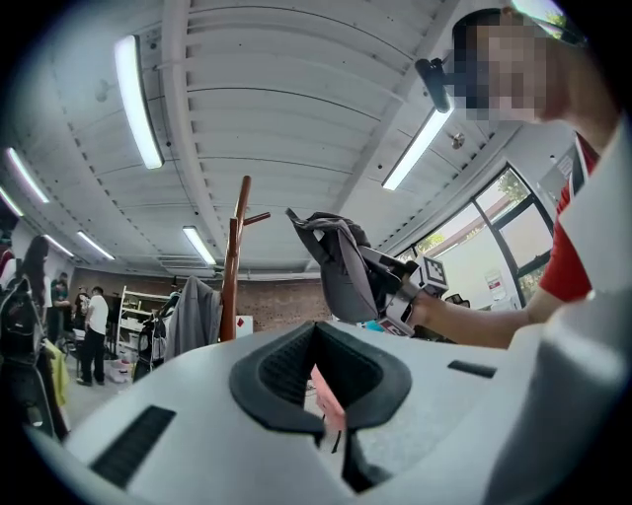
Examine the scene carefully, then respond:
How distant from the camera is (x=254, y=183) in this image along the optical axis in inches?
66.06

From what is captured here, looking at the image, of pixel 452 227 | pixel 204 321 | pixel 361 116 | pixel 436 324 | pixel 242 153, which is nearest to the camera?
pixel 436 324

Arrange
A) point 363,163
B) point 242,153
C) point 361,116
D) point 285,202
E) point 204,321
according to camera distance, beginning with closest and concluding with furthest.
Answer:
1. point 204,321
2. point 361,116
3. point 242,153
4. point 363,163
5. point 285,202

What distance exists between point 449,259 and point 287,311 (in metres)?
3.896

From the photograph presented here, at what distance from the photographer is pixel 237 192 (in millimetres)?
1743

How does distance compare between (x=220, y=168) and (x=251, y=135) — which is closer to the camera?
(x=251, y=135)

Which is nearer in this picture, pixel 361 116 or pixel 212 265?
pixel 361 116

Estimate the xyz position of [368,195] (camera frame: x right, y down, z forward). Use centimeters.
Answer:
(79.7, -83.2, 210.9)

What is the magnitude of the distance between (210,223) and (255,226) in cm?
70.8

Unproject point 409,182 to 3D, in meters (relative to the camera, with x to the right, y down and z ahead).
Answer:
(1.409, -1.026, 1.926)

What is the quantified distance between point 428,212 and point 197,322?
3.395 m

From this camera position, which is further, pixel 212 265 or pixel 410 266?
pixel 212 265

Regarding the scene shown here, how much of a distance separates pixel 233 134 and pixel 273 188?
2.607 feet

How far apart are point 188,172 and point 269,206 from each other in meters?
1.127

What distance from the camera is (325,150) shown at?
4.694ft

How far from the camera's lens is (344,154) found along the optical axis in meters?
1.491

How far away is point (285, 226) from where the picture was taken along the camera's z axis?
251.1 centimetres

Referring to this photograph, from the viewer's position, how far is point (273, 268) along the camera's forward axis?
376.2cm

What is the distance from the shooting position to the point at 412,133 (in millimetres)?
1243

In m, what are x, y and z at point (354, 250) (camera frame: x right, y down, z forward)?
(0.061, -0.001, 0.234)

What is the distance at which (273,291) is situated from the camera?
3.732 metres

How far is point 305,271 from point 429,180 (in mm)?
3422

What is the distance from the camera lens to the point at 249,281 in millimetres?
3636
